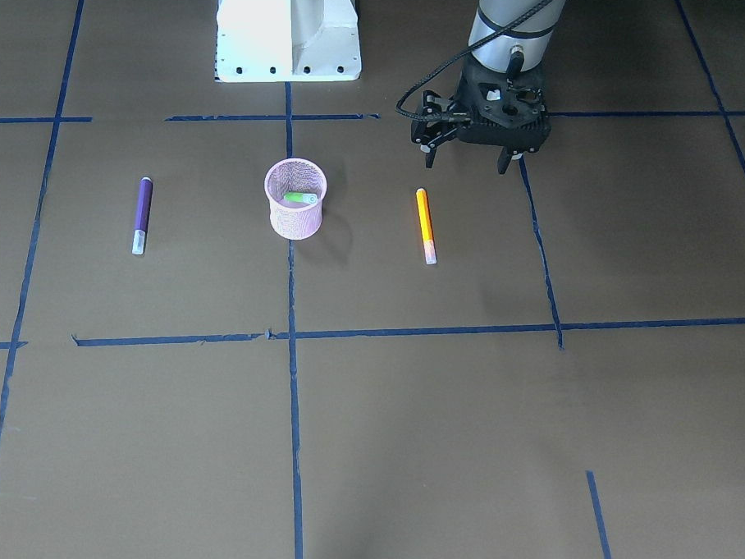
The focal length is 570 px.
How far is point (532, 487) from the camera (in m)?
0.761
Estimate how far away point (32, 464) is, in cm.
75.0
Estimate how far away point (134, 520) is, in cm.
72.7
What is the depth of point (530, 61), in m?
0.543
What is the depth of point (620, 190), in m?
0.966
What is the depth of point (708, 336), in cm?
86.2
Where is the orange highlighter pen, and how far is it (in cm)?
(426, 221), 91.6 cm
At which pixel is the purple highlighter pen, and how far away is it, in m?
(145, 189), 0.918 m
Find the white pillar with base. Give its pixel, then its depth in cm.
(274, 25), 100.9 cm
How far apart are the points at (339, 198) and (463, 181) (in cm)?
21.6
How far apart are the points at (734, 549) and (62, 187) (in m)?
1.103
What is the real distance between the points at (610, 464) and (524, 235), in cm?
36.0
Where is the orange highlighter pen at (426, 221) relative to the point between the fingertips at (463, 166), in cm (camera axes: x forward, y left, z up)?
19.4, 1.5, -5.4
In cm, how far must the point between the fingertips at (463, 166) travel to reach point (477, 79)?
17.5
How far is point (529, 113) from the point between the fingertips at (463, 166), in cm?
18.8
